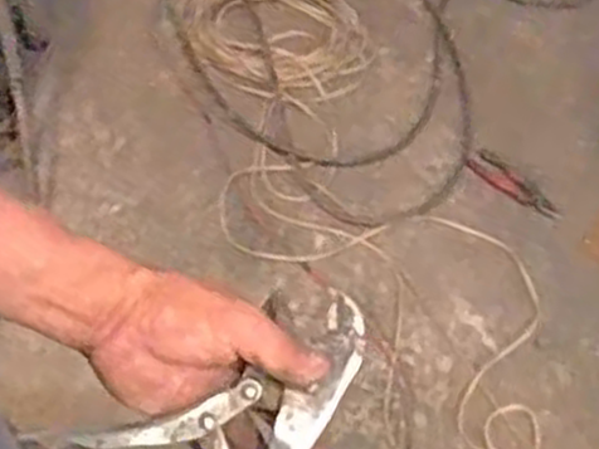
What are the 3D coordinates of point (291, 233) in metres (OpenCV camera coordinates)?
(-0.014, 0.015, 1.712)

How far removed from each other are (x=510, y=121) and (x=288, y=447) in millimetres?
1561

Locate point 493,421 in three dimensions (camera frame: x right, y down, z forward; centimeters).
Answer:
(29.8, 30.4, 148.5)

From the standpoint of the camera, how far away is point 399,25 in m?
2.016

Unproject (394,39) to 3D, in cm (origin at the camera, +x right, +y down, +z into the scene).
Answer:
(19.3, -37.6, 196.3)

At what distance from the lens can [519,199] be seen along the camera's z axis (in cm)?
175.4

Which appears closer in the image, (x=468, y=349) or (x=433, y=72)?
(x=468, y=349)

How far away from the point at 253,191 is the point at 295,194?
0.256 feet

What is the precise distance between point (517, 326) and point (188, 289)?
1161 mm

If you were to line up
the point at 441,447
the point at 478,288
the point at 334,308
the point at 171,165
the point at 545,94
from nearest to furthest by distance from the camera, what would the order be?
the point at 334,308 < the point at 441,447 < the point at 478,288 < the point at 171,165 < the point at 545,94

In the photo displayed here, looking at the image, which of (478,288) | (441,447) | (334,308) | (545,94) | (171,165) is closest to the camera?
(334,308)

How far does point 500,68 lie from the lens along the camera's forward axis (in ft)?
6.926

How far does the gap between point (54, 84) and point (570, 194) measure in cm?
104.3

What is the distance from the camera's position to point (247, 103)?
6.154 ft

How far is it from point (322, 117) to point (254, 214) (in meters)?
0.245

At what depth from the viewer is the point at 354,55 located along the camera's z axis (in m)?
1.923

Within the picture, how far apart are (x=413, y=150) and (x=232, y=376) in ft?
4.179

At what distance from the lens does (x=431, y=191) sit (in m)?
1.766

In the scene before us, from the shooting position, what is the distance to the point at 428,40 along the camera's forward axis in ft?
6.522

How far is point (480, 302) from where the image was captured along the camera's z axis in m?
1.632

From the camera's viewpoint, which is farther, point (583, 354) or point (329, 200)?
point (329, 200)

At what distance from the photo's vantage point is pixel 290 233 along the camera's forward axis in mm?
1712

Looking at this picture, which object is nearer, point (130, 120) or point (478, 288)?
point (478, 288)
